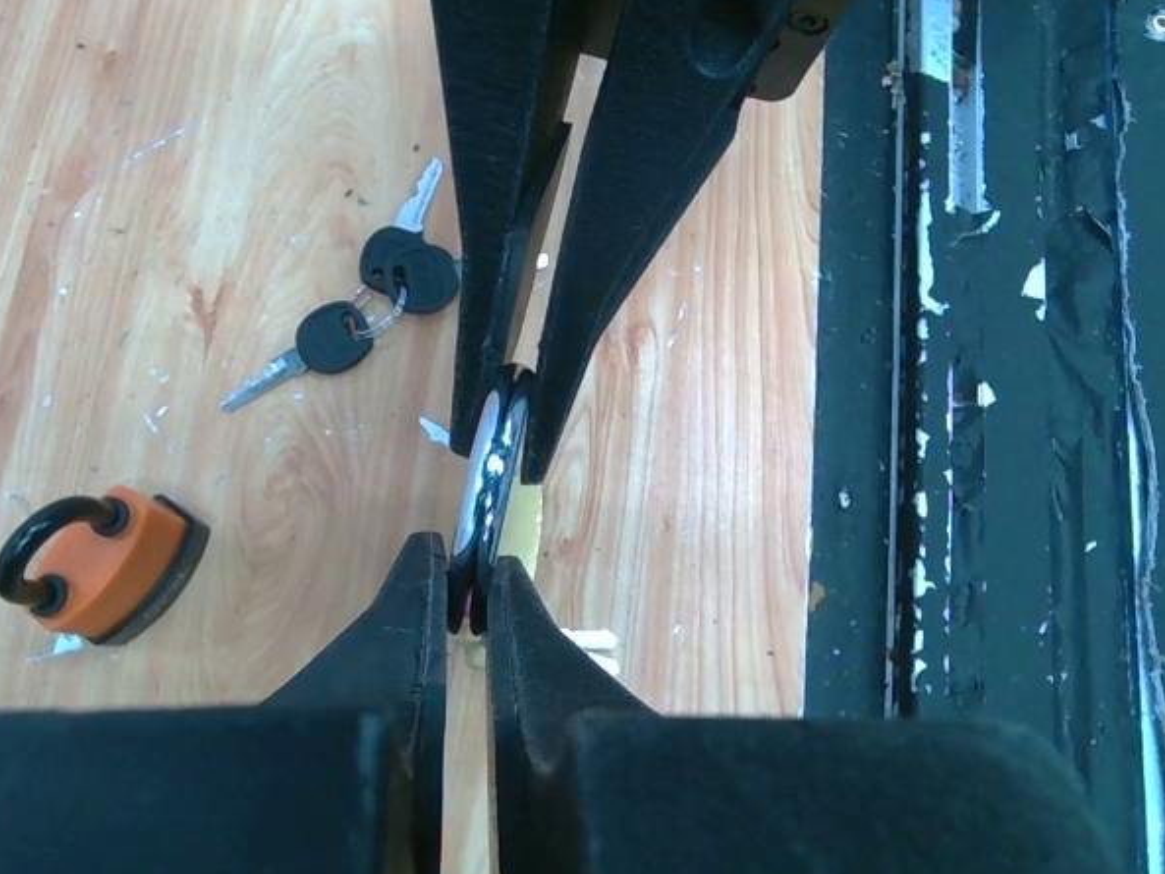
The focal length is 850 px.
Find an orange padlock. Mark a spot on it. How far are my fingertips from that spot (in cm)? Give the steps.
Where the fingertips would meet: at (478, 568), depth ≈ 14.9 cm
Orange padlock: at (122, 543), depth ≈ 22.7 cm
Forward = object depth − fingertip depth = 22.7 − 14.9 = 7.8 cm
Right of the fingertips ≈ -9.6 cm
Down from the fingertips ≈ 0.3 cm
Distance = √(forward² + right² + down²) = √(7.8² + (-9.6)² + 0.3²) = 12.4 cm
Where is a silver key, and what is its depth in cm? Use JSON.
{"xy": [413, 217], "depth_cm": 29.0}
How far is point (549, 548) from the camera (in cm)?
26.2
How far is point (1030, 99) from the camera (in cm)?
29.1
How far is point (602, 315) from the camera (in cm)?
12.5
